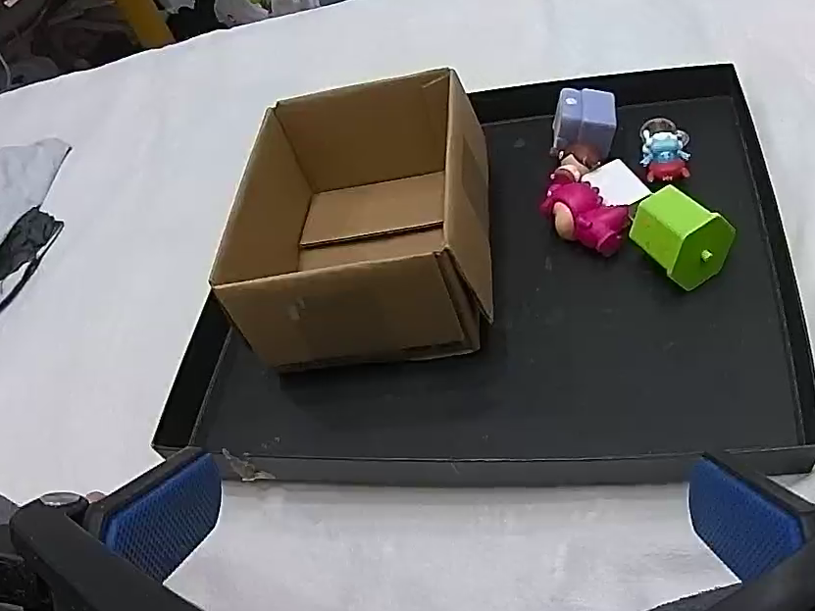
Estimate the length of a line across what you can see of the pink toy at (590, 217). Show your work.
True size ≈ 6.2 cm
Edges: (544, 199), (623, 231)
Apparent size = √((623 − 544)² + (231 − 199)²) = 85 px
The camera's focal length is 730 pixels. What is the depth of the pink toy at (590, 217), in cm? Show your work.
Distance = focal length × true size ÷ apparent size = 730 × 6.2 ÷ 85 = 53.2 cm
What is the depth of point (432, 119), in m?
0.566
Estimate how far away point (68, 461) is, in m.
0.527
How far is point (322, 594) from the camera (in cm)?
41.6
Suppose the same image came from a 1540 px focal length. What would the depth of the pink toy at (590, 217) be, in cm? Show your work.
Distance = focal length × true size ÷ apparent size = 1540 × 6.2 ÷ 85 = 112.3 cm
